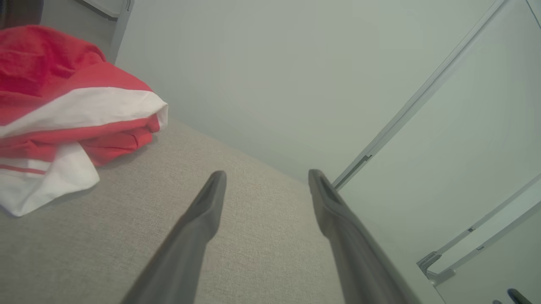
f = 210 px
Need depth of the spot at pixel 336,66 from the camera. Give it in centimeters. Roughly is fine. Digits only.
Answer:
71
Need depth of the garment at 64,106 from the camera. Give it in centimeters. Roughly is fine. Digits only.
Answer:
18
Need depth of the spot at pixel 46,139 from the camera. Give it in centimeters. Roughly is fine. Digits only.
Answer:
17
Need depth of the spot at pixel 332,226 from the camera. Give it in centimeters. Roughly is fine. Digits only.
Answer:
7
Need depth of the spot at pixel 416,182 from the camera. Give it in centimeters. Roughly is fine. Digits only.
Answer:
101
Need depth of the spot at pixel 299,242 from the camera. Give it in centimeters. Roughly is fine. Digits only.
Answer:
35
